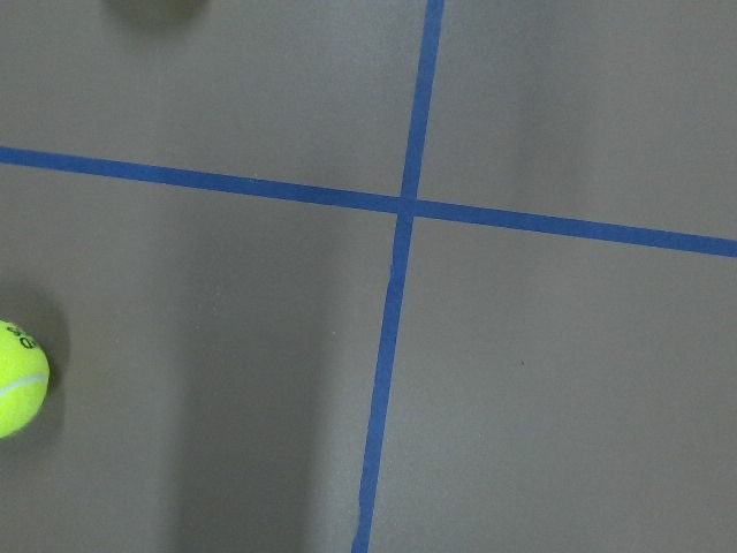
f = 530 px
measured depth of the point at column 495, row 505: 13 inches
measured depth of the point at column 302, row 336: 13 inches
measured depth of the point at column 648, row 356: 13 inches
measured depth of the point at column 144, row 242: 13 inches
